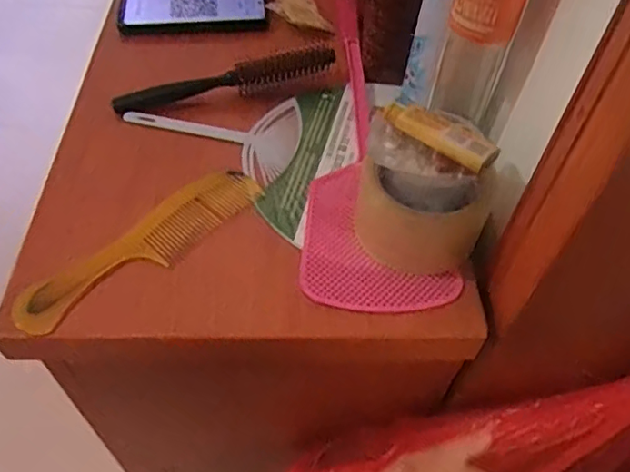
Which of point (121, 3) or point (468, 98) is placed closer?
point (468, 98)

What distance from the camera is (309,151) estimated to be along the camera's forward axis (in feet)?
1.659

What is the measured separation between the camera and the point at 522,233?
372 mm

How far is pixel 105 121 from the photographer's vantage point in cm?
53.4

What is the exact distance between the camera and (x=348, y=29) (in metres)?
0.615

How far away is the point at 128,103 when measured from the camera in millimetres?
515

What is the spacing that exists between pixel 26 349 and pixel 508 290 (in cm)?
33.5

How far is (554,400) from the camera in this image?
1.514 feet

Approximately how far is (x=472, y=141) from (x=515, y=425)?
0.245m

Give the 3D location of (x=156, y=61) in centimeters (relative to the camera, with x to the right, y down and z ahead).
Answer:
(-17.1, -18.9, 60.0)

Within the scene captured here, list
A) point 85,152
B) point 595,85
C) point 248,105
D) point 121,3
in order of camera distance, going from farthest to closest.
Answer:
point 121,3 > point 248,105 > point 85,152 > point 595,85

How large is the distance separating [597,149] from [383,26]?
30.5cm

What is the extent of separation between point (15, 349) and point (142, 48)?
0.361 meters

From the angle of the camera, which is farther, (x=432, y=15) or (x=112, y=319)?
(x=432, y=15)

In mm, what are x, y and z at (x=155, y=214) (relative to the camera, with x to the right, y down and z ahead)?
(-129, -17, 447)

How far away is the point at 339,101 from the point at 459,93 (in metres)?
0.130

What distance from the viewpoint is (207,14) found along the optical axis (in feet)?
2.066

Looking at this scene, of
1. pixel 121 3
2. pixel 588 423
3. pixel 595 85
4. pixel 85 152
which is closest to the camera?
pixel 595 85

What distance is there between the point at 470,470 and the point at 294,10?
0.496 m

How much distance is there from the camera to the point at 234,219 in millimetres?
448

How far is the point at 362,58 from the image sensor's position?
1.905 ft

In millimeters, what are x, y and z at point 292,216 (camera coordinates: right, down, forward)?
(-19, -16, 454)
